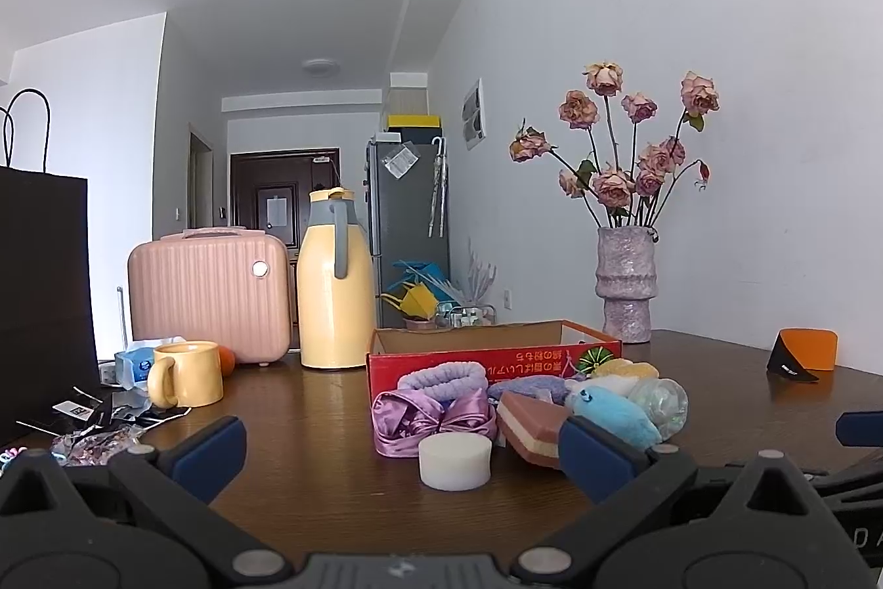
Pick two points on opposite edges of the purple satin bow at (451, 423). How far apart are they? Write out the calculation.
Physical span ~ 11.2 cm
Edge pixels: (373, 423), (495, 423)
Span in pixels = 495 - 373 = 122 px
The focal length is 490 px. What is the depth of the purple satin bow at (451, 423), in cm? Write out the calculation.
Distance from the camera = focal length * physical span / span in pixels = 490 * 11.2 / 122 = 45.0 cm
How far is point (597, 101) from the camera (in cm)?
136.5
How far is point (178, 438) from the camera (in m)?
0.480
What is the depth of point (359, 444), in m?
0.479
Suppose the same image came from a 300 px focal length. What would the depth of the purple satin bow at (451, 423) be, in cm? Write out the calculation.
Distance from the camera = focal length * physical span / span in pixels = 300 * 11.2 / 122 = 27.5 cm
